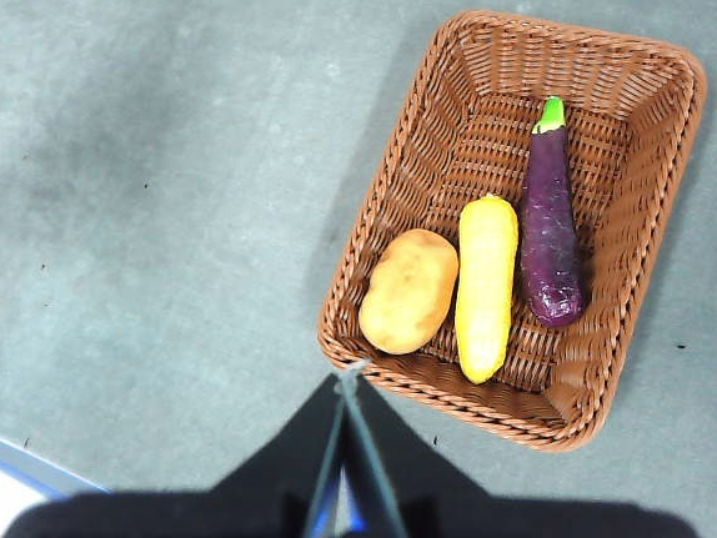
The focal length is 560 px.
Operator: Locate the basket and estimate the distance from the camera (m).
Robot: (442, 129), 0.45 m
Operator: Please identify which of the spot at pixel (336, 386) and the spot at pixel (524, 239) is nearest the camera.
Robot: the spot at pixel (336, 386)
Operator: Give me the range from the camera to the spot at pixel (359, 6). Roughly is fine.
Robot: 0.54 m
